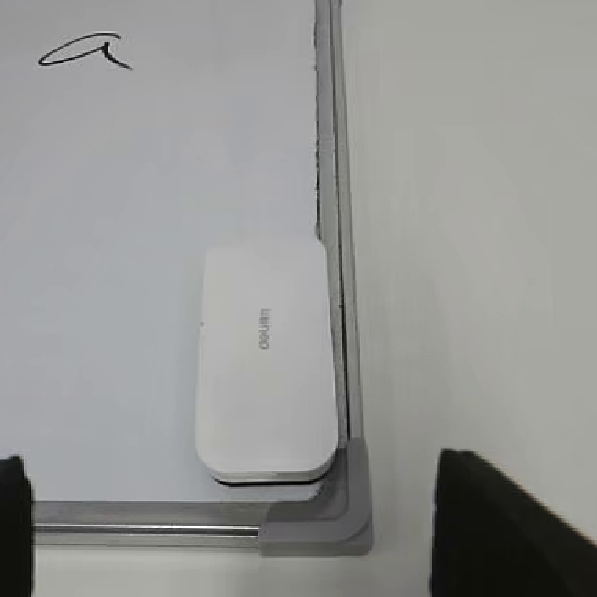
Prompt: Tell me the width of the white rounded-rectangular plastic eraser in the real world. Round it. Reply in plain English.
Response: For the white rounded-rectangular plastic eraser, the width is 6 cm.

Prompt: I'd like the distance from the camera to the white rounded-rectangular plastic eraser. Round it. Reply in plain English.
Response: The range from the camera to the white rounded-rectangular plastic eraser is 34 cm.

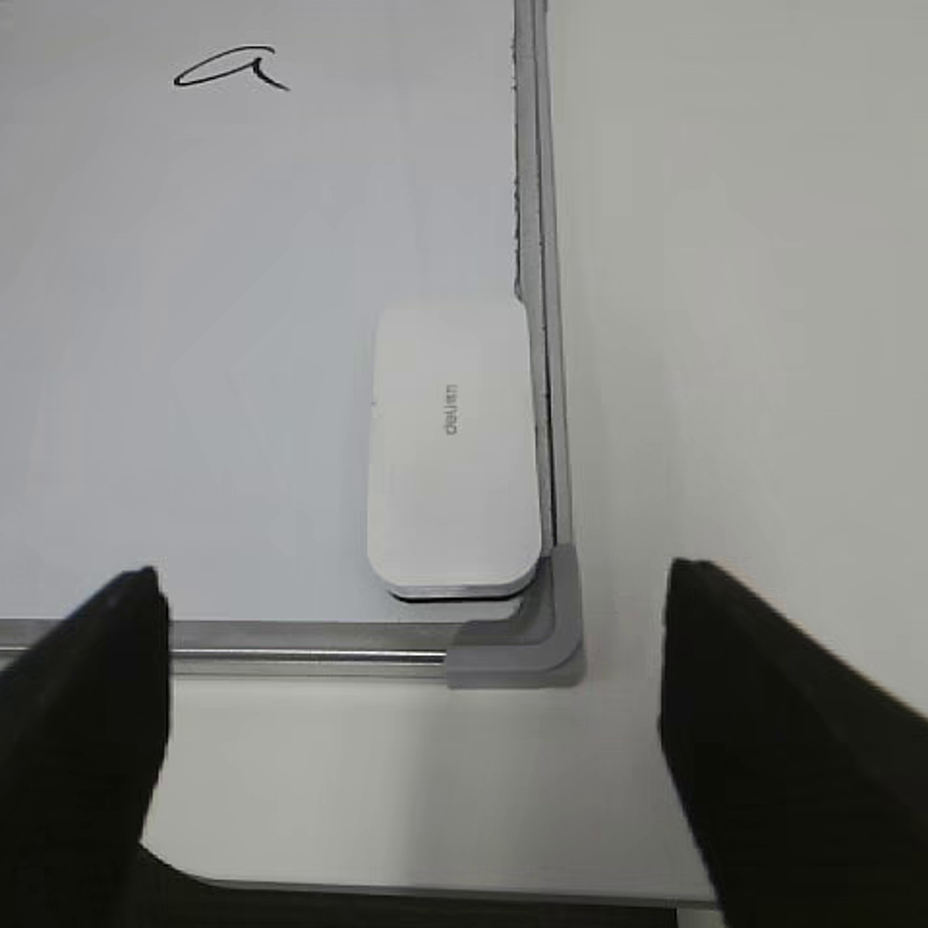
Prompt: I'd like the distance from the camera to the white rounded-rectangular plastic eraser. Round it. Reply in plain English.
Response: The range from the camera to the white rounded-rectangular plastic eraser is 36 cm.

